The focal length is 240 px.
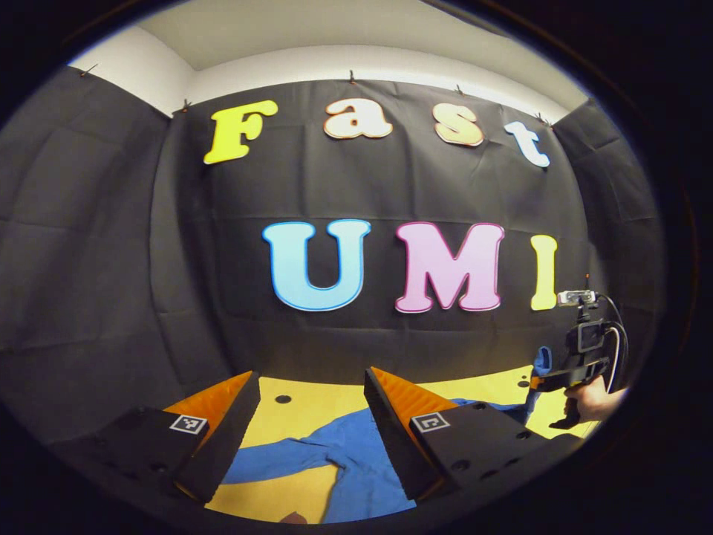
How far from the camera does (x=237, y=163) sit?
2.333ft

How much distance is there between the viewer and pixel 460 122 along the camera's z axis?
723 mm

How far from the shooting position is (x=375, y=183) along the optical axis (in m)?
0.731

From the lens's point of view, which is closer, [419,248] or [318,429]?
[318,429]

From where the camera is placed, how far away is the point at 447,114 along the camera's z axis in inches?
28.55

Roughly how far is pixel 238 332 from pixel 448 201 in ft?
2.929

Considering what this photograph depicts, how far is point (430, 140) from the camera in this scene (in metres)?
0.716

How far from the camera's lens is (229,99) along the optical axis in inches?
27.61

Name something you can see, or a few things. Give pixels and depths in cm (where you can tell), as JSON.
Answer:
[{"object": "sleeve", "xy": [273, 454]}, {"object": "garment", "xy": [354, 461]}, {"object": "table", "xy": [310, 406], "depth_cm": 57.1}]

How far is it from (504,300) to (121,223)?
1369 millimetres

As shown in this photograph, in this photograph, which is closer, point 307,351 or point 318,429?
point 318,429

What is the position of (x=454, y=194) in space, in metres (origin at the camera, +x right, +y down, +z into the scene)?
(0.337, -0.273, 0.719)

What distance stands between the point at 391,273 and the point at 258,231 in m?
0.460

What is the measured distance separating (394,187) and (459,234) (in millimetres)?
269

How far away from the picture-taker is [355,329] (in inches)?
29.41

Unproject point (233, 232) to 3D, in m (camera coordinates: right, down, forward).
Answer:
(-0.414, -0.138, 0.724)

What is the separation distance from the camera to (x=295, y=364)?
761mm
